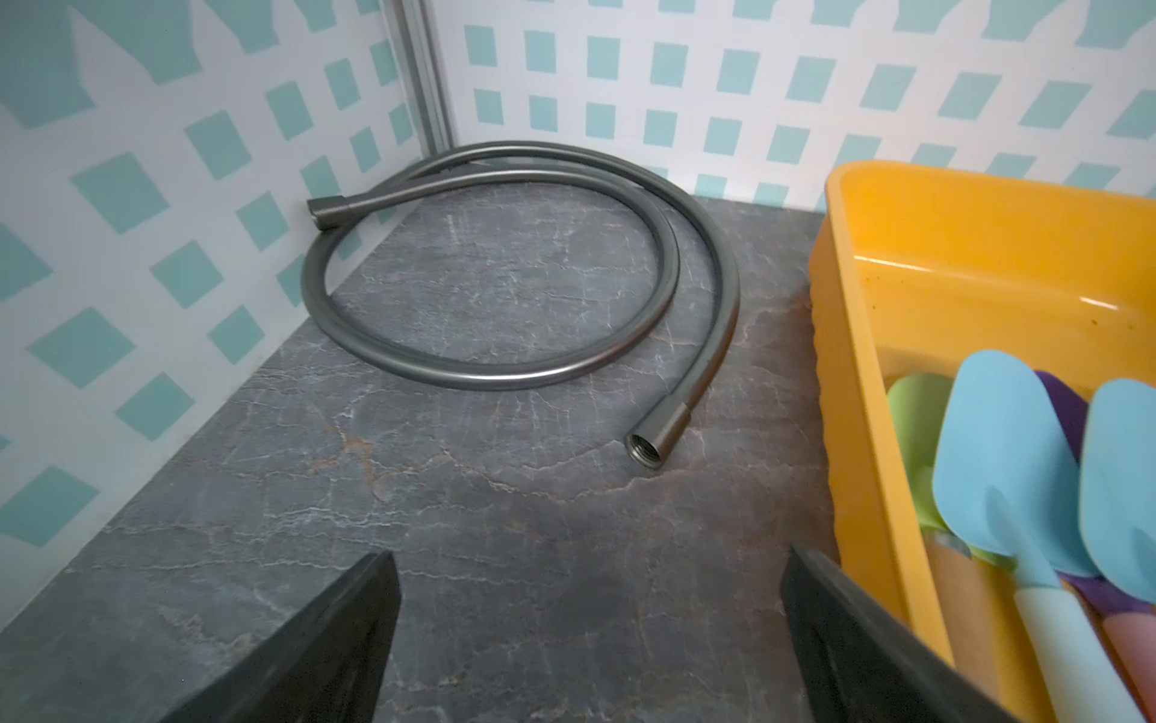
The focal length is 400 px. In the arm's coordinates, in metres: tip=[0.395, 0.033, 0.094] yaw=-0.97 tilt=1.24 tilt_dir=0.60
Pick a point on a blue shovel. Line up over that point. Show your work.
Blue shovel: pixel (1001, 463)
Going straight down, the gripper lands at: (580, 654)
Offset right in the picture: about 0.193 m
Offset up in the picture: about 0.064 m
Picture right, in the arm's axes = (cos(yaw), sin(yaw)) = (cos(-0.97), sin(-0.97)) = (0.565, -0.825)
Picture up, in the arm's axes = (-sin(yaw), cos(yaw)) = (0.825, 0.565)
Move = offset right * picture right + offset up * picture up = 0.193 * (0.565, -0.825) + 0.064 * (0.825, 0.565) = (0.162, -0.123) m
New position = tip + move = (0.395, 0.033) + (0.162, -0.123) = (0.557, -0.090) m
Distance to move = sqrt(0.162^2 + (-0.123)^2) = 0.203 m
Lined up before the move (within 0.02 m)? 0.203 >= 0.02, so no
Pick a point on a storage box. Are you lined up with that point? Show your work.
Storage box: pixel (976, 264)
Going straight down, the gripper lands at: (580, 654)
Offset right in the picture: about 0.284 m
Offset up in the picture: about 0.214 m
Picture right, in the arm's axes = (cos(yaw), sin(yaw)) = (cos(-0.97), sin(-0.97)) = (0.565, -0.825)
Picture up, in the arm's axes = (-sin(yaw), cos(yaw)) = (0.825, 0.565)
Move = offset right * picture right + offset up * picture up = 0.284 * (0.565, -0.825) + 0.214 * (0.825, 0.565) = (0.337, -0.113) m
New position = tip + move = (0.395, 0.033) + (0.337, -0.113) = (0.732, -0.080) m
Distance to move = sqrt(0.337^2 + (-0.113)^2) = 0.355 m
Lined up (within 0.02 m)? 0.355 >= 0.02, so no
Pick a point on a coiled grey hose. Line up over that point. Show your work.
Coiled grey hose: pixel (501, 264)
Going straight down, the gripper lands at: (580, 654)
Offset right in the picture: about -0.063 m
Offset up in the picture: about 0.231 m
Picture right, in the arm's axes = (cos(yaw), sin(yaw)) = (cos(-0.97), sin(-0.97)) = (0.565, -0.825)
Picture up, in the arm's axes = (-sin(yaw), cos(yaw)) = (0.825, 0.565)
Move = offset right * picture right + offset up * picture up = -0.063 * (0.565, -0.825) + 0.231 * (0.825, 0.565) = (0.155, 0.182) m
New position = tip + move = (0.395, 0.033) + (0.155, 0.182) = (0.550, 0.215) m
Distance to move = sqrt(0.155^2 + 0.182^2) = 0.239 m
Lined up before the move (within 0.02 m)? 0.239 >= 0.02, so no
